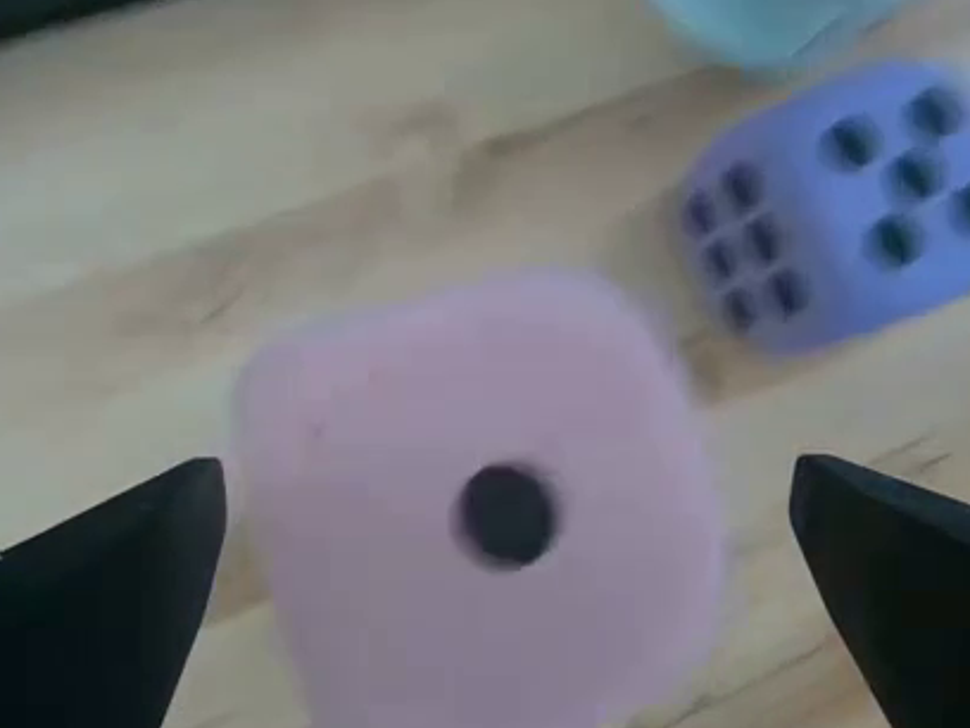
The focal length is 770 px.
Which of the purple die seen at <854, 205> or the pink die seen at <483, 512> would come nearer the other if slid leftward in the camera's view? Answer: The purple die.
Suppose the purple die seen at <854, 205> gets towed away from the pink die seen at <483, 512>. Which side of the purple die seen at <854, 205> is at the front, left or right? Answer: Right.
With two side-by-side cameras at this spot, which would have the smaller pixel offset between views: the pink die seen at <483, 512> or the purple die seen at <854, 205>? Answer: The purple die.
